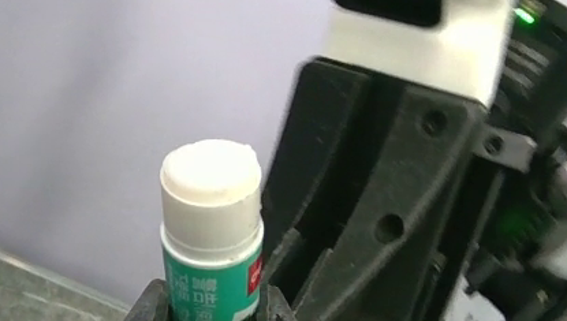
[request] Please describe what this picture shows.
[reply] A green-and-white tube with a white cap stands upright beside black mechanical gripper parts, with a pale, plain surface behind it and a blurred, dark area on the right.
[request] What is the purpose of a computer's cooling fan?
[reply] A cooling fan moves air through a computer to carry heat away from its components.
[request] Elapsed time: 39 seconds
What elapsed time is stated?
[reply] The stated elapsed time is 39 seconds.
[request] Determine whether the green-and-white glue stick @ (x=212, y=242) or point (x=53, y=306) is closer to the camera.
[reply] The green-and-white glue stick @ (x=212, y=242)
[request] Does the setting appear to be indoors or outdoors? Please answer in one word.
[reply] Indoors
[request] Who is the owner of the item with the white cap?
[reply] The photo does not show who owns it.
